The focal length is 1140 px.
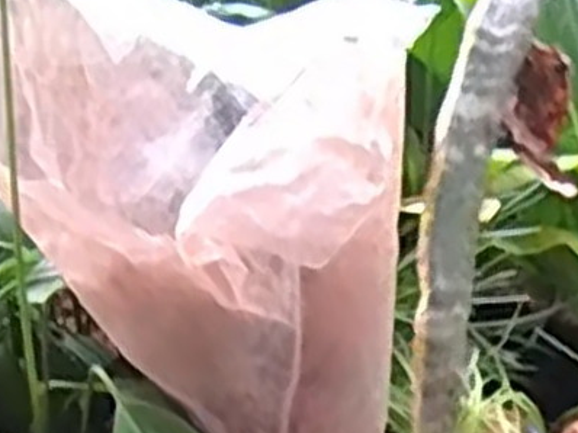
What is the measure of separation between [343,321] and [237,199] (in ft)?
0.52

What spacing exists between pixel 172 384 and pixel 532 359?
1.184ft

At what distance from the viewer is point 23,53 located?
68.0cm

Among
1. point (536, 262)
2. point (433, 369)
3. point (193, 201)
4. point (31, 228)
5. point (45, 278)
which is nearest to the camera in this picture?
point (433, 369)

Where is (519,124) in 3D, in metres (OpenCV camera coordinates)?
(0.107, -0.042, 0.538)

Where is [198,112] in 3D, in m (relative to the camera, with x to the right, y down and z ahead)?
(-0.063, -0.071, 0.793)

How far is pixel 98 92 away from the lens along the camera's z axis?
735mm

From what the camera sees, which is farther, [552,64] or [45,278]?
[45,278]

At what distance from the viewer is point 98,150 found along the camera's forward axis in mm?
762

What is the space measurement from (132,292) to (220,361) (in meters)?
0.07

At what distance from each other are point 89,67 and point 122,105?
0.04 metres

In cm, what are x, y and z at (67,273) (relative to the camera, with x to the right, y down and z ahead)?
(-13.5, 3.5, 69.1)

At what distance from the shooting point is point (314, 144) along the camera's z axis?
22.72 inches

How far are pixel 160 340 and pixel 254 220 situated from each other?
0.532 feet

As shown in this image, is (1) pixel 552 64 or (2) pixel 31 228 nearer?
(1) pixel 552 64

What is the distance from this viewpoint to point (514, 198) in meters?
0.91

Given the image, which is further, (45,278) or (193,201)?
(45,278)

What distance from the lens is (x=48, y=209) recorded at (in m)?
0.67

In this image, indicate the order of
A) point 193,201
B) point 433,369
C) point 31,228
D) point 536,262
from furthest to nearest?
point 536,262 > point 31,228 > point 193,201 > point 433,369

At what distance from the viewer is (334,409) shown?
2.381 ft

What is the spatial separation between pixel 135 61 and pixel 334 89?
202 millimetres

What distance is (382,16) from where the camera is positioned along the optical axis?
57.5 centimetres

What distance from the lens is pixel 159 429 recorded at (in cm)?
62.5
